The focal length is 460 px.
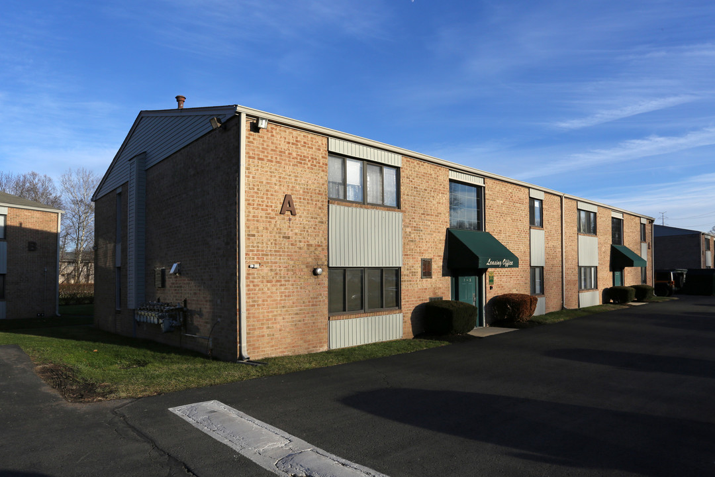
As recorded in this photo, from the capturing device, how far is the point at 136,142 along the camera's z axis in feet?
55.6

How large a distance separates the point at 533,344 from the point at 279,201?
26.6ft

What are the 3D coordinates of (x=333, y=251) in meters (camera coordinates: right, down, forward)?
(-0.64, 0.34, 12.12)

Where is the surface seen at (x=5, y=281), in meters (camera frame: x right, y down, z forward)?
(-18.57, 2.29, 24.08)

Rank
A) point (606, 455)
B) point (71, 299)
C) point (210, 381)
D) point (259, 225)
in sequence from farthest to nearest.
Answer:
point (71, 299)
point (259, 225)
point (210, 381)
point (606, 455)

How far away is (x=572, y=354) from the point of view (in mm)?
11312

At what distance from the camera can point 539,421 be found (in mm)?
6316

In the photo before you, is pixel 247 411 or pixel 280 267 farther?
pixel 280 267

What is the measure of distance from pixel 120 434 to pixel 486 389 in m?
5.76

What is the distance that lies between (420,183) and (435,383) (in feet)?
25.4

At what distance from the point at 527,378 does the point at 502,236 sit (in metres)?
10.1

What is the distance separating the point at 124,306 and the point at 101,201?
5.86 m

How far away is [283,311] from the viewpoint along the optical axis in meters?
11.0

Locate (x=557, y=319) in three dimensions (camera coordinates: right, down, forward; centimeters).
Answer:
(814, 330, 1855)

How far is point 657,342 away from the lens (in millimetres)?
12914

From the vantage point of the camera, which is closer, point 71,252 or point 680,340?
point 680,340

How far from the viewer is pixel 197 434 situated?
5.79 metres

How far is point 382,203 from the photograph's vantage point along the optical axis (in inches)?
535

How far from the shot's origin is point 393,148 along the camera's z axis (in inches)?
540

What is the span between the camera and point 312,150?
1180cm

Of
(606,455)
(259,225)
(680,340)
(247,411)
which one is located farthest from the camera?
(680,340)

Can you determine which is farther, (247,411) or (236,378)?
(236,378)

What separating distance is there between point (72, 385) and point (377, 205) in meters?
8.48
